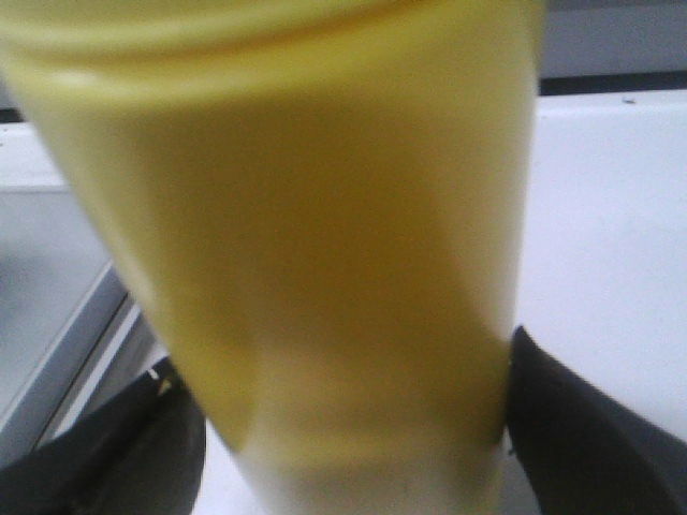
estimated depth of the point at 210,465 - 17.0 centimetres
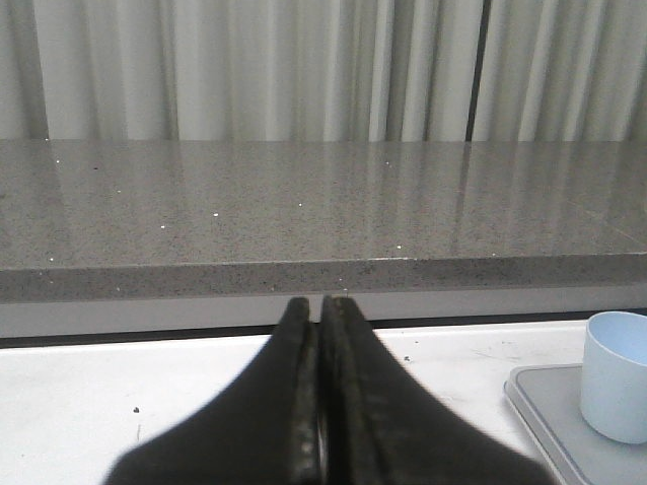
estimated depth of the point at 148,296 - 55.9 centimetres
